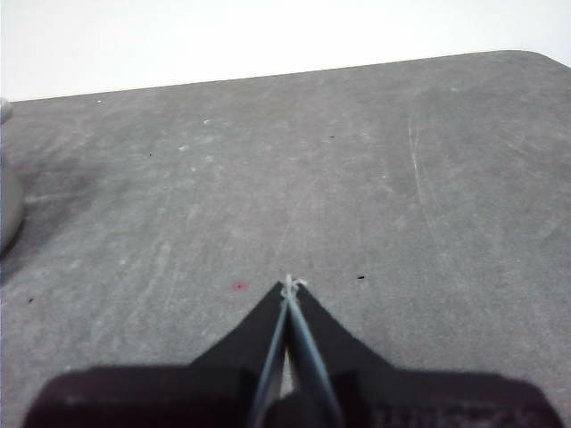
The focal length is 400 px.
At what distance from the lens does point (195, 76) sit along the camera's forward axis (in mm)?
716

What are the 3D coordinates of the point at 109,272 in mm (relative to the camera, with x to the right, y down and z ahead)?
(-144, 47, 318)

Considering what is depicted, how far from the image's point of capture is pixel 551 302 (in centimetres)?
25.6

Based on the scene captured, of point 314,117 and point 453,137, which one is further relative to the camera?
point 314,117

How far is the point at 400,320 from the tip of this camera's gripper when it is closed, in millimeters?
145

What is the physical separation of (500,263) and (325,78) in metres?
0.48

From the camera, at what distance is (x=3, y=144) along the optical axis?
1.829 ft

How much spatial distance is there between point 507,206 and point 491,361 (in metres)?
0.16

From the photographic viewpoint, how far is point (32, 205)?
1.360ft

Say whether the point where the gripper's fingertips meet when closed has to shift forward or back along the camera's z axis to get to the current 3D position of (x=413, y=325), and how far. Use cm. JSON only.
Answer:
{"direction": "forward", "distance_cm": 11.7}

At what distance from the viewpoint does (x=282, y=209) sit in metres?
0.37

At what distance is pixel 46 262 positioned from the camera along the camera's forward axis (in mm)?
335

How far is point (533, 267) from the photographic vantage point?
28.2 centimetres

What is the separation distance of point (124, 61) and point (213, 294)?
1.871 feet

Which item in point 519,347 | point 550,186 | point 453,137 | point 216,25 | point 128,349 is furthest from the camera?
point 216,25

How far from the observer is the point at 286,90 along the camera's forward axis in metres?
0.64

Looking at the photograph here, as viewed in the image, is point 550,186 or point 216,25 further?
point 216,25

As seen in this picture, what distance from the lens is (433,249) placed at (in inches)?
12.06

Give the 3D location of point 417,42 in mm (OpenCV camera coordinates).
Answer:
(215, -293, 694)

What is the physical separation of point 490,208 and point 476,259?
0.07 meters

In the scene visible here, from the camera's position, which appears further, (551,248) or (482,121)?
(482,121)

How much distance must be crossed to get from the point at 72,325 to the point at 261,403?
0.810 feet

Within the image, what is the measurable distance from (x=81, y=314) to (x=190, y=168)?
211mm

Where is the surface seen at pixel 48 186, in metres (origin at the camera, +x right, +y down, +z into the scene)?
(-0.268, -0.029, 0.443)

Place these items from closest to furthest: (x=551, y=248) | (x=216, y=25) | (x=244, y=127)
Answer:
1. (x=551, y=248)
2. (x=244, y=127)
3. (x=216, y=25)

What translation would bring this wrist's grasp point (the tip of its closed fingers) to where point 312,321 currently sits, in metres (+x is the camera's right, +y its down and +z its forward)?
(0.005, 0.001, -0.035)

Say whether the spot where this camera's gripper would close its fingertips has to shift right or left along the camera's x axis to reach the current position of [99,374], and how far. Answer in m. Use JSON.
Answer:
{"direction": "left", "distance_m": 0.026}
